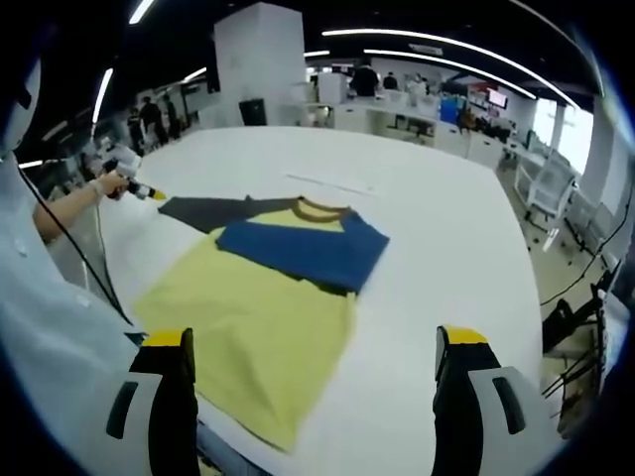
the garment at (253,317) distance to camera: 0.281 m
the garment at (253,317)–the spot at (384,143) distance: 0.902 m
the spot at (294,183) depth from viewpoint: 0.577 m
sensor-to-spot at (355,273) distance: 0.323 m
